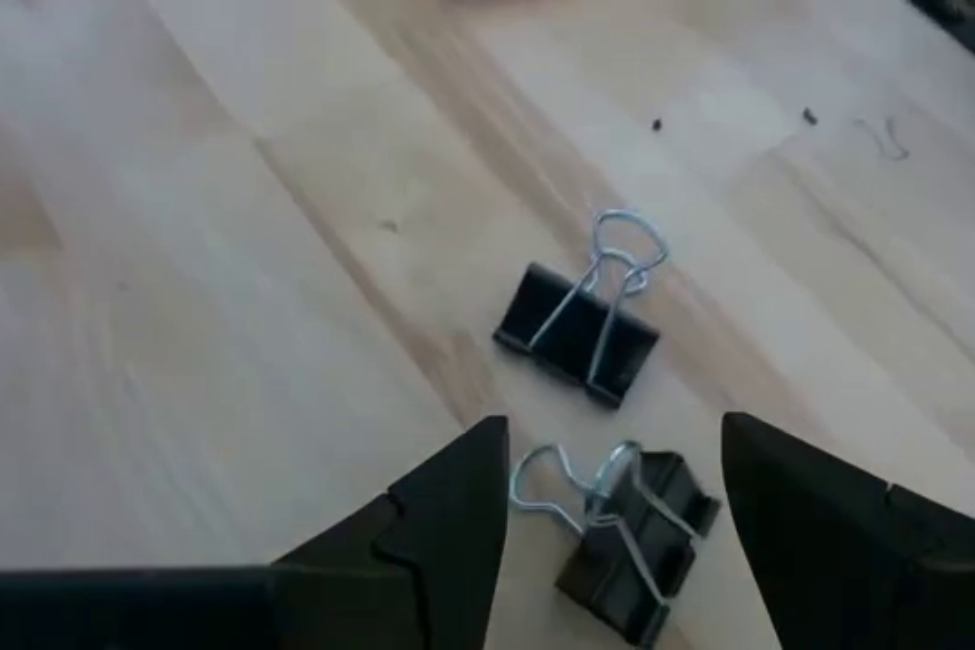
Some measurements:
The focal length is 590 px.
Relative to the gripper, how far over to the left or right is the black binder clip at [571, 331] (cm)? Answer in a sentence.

Measured sideways from the fingers, the position of the black binder clip at [571, 331] is 0.7 cm to the left.

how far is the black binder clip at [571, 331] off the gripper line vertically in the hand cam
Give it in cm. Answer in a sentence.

The up/down offset of the black binder clip at [571, 331] from the tool axis, in the gripper's own frame, is 1.1 cm up.

